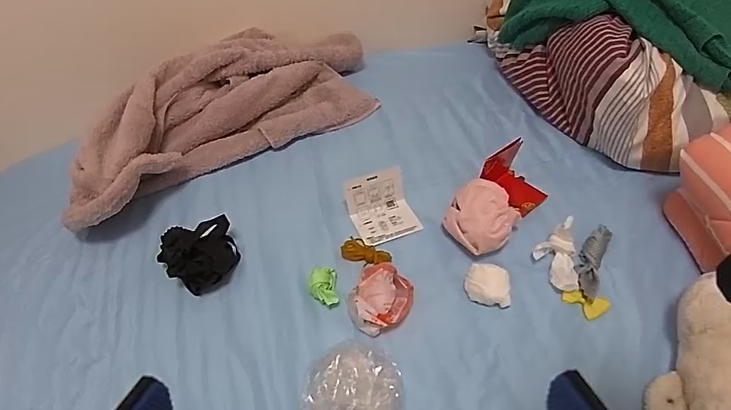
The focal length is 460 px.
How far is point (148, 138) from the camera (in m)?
0.683
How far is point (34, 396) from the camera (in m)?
0.527
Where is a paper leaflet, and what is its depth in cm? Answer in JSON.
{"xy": [380, 206], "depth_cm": 68.5}
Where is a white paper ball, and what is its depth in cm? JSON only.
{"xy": [488, 284], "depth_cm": 55.3}
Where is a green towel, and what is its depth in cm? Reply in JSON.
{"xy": [636, 3], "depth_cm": 57.8}
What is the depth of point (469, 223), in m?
0.591
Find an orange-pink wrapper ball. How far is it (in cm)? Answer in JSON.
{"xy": [380, 298], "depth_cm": 52.8}
